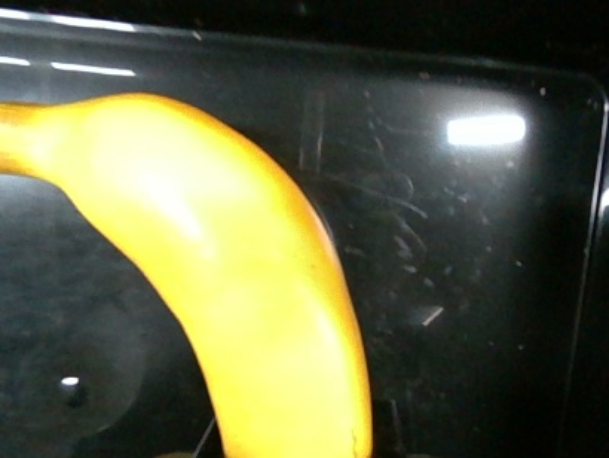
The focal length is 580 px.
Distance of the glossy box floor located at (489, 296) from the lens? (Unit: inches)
6.5 inches.
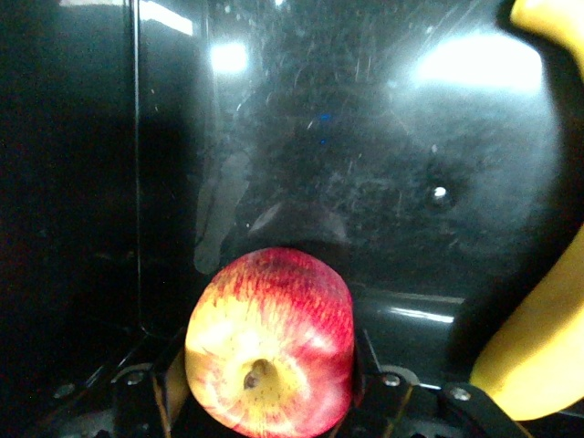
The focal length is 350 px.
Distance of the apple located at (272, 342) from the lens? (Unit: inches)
4.9 inches.
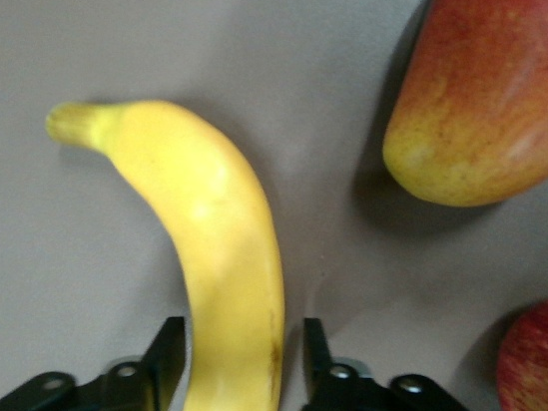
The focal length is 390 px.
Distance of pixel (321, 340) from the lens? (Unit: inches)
5.5 inches.
